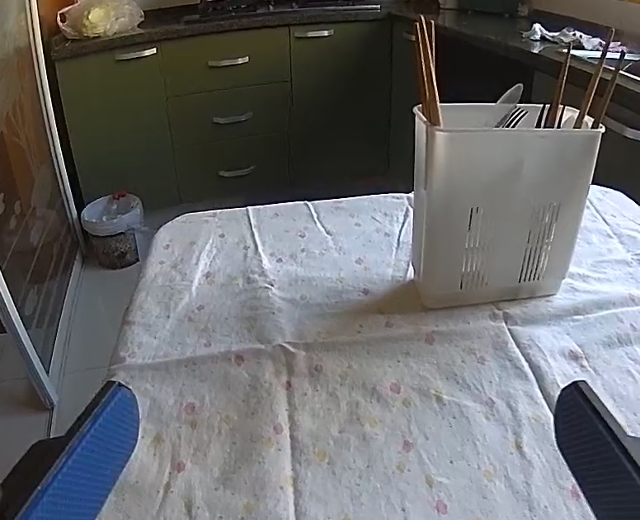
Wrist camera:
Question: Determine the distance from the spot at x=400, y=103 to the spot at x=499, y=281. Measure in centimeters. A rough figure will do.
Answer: ~162 cm.

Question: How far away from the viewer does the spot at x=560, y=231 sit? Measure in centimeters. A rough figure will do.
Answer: ~38 cm.

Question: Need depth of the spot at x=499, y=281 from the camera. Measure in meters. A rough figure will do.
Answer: ~0.40 m.

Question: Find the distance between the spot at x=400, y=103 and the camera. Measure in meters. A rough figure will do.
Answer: ~1.89 m.

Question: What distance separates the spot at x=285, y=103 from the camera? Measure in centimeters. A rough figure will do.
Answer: ~188 cm.

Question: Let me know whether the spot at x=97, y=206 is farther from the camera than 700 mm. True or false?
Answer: True.

